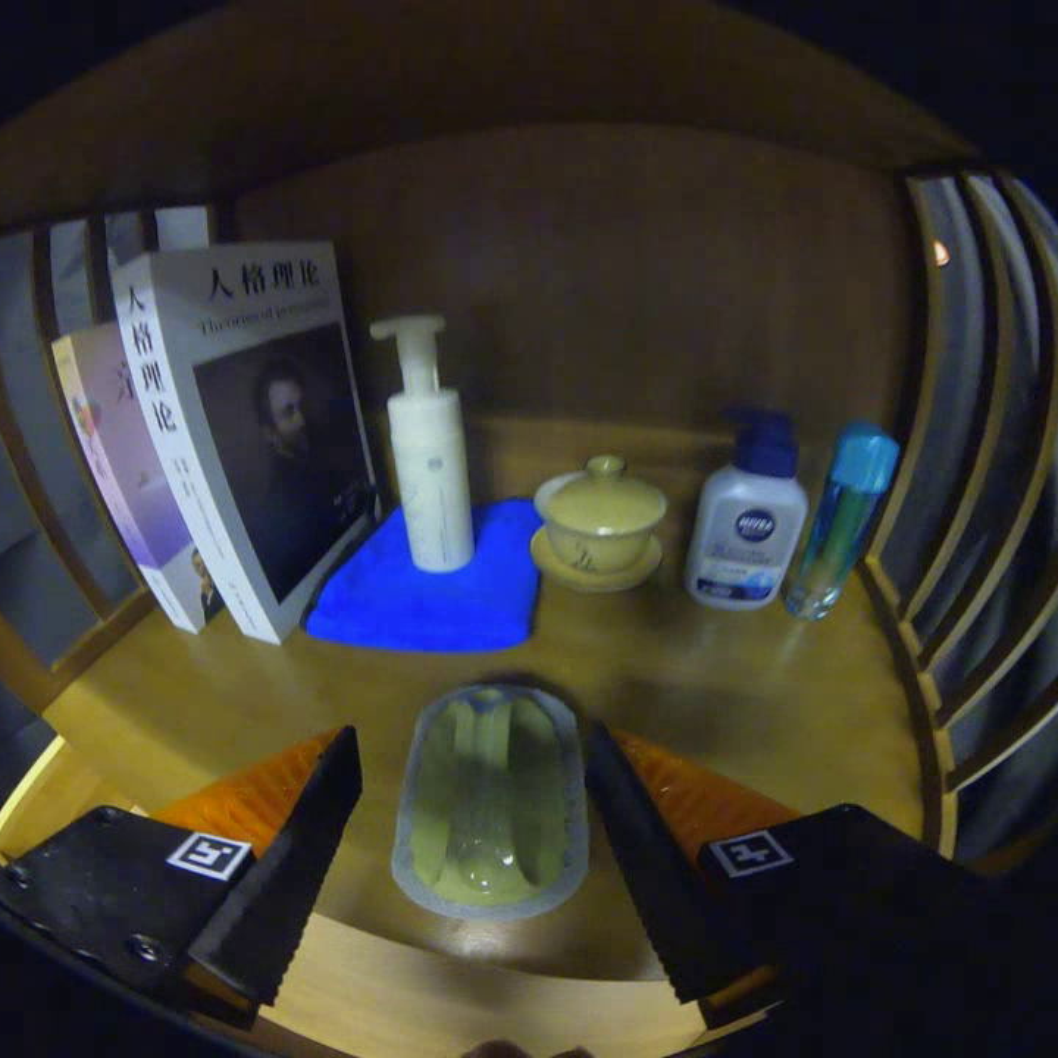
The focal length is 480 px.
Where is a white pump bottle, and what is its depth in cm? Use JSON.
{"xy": [429, 456], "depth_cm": 27.2}
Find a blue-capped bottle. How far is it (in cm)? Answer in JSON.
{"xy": [842, 522], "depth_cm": 21.4}
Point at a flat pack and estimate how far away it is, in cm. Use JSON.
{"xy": [492, 801], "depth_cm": 14.1}
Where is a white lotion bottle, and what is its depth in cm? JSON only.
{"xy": [747, 522], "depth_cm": 23.4}
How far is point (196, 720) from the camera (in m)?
0.23
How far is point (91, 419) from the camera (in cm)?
19.3
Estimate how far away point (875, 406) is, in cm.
23.5
